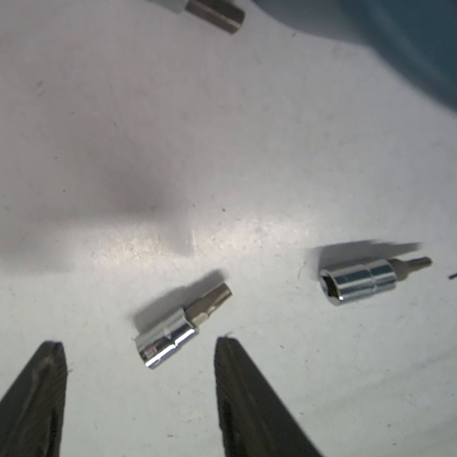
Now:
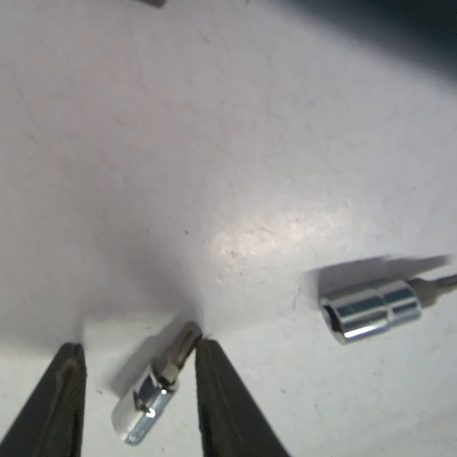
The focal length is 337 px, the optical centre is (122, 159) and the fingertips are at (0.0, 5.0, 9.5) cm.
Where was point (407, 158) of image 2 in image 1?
[395, 165]
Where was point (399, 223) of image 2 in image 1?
[385, 215]
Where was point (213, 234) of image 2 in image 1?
[244, 213]
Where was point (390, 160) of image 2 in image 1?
[383, 166]
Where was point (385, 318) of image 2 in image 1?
[370, 287]
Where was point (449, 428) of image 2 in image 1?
[405, 384]
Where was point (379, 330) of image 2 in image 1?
[366, 296]
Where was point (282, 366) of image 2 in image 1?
[283, 326]
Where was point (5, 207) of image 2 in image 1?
[83, 178]
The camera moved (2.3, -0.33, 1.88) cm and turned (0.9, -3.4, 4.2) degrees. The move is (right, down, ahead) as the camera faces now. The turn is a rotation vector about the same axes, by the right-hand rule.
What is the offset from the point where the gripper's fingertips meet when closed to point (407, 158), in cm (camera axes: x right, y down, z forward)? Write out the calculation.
Match in image 1: (395, 165)
Lens distortion: small
Without the rotation = (395, 165) rotated by (-0.9, 3.4, -4.2) degrees = (430, 149)
Disparity in x = 430 - 407 = 23 px
Pixels from centre = 430 - 122 = 308 px
Depth = (focal length · move right - pixels from centre · move ahead) / disparity = (337 · 2.3 - 308 · 1.88) / 23 = (775.1 - 579.04) / 23 = 196.06 / 23 = 8.5 cm
Right of the camera = (x - centre x) · depth / focal length = (407 - 122) · 8.5 / 337 = 7.2 cm
Down from the camera = (y - centre y) · depth / focal length = (158 - 159) · 8.5 / 337 = 0.0 cm
From the fingertips = (right, down, depth) - fingertips = (7.2, 0.0, 8.5) - (0.0, 5.0, 9.5) = (7.2, -5.0, -1.0) cm
Between the fingers? no
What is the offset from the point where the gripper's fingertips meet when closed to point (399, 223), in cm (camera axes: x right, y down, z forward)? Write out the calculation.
Match in image 1: (385, 215)
Lens distortion: small
Without the rotation = (385, 215) rotated by (-0.9, 3.4, -4.2) degrees = (423, 202)
Disparity in x = 423 - 399 = 24 px
Pixels from centre = 423 - 122 = 301 px
Depth = (focal length · move right - pixels from centre · move ahead) / disparity = (337 · 2.3 - 301 · 1.88) / 24 = (775.1 - 565.88) / 24 = 209.22 / 24 = 8.7 cm
Right of the camera ≈ 7.2 cm
Down from the camera ≈ 1.5 cm
From the fingertips = (right, down, depth) - fingertips = (7.2, 1.5, 8.7) - (0.0, 5.0, 9.5) = (7.2, -3.5, -0.8) cm
Between the fingers? no
